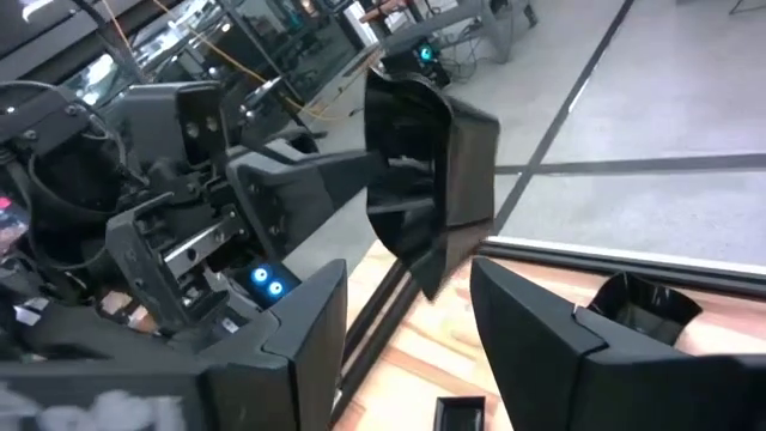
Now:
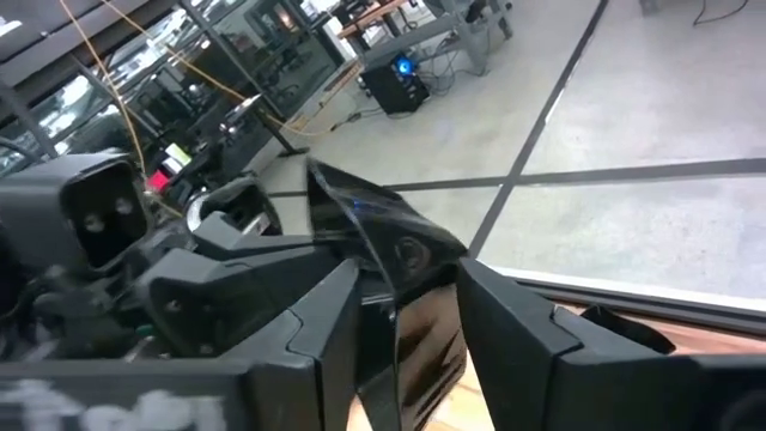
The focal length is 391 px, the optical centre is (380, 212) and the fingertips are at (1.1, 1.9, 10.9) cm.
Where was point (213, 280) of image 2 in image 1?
[284, 173]
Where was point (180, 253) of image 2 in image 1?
[257, 155]
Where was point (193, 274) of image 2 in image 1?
[268, 168]
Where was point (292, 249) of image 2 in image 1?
[349, 154]
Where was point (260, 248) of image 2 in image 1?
[321, 156]
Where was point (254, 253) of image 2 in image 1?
[317, 159]
